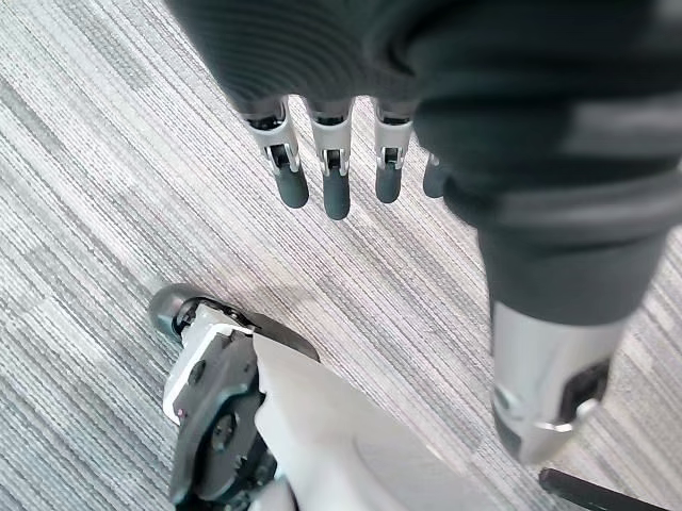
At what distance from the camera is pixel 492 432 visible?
1.494 ft

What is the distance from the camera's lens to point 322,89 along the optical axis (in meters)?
0.075

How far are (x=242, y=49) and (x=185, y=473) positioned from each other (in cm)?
17.4

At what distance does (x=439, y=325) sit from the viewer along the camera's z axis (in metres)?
0.468

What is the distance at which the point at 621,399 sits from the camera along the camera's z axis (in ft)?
1.666

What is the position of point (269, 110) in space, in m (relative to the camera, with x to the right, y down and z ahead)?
(-0.024, -0.046, 0.096)

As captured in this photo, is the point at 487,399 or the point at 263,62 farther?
the point at 487,399

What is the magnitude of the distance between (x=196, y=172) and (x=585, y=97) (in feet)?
1.506

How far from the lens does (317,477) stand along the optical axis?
81 millimetres

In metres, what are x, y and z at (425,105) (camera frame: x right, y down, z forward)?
(0.013, -0.027, 0.055)

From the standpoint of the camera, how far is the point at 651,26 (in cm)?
3.7

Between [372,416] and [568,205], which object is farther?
[372,416]

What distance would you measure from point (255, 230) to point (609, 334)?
0.413m

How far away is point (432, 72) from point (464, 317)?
0.469 meters

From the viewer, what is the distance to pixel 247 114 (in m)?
0.097

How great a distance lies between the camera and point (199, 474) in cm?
14.7

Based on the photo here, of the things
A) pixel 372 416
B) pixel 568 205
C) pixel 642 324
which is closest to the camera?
pixel 568 205

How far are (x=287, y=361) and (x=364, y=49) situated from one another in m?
0.106

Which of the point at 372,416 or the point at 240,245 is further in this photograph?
the point at 240,245

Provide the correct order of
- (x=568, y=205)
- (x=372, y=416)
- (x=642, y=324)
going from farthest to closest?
1. (x=642, y=324)
2. (x=372, y=416)
3. (x=568, y=205)

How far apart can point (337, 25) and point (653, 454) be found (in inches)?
29.35

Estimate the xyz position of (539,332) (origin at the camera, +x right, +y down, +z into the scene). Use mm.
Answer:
(38, 14, 65)

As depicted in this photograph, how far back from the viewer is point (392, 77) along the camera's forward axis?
65 mm
